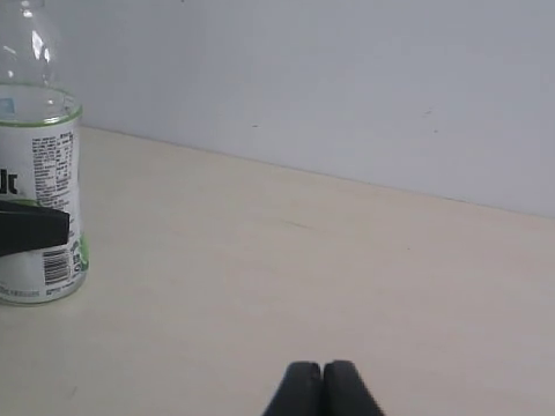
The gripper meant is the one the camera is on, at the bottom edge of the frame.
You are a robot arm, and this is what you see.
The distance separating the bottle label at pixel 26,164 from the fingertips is 27 cm.
